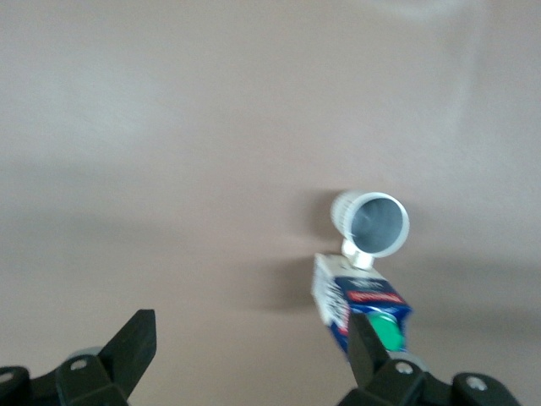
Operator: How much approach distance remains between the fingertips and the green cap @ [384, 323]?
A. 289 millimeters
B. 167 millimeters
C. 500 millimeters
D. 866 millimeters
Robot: B.
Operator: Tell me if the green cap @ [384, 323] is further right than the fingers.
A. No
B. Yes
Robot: B.
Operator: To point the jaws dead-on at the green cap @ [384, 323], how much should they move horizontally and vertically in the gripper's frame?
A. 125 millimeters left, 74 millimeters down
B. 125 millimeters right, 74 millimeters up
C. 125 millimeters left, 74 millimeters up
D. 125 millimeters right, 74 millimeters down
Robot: D.
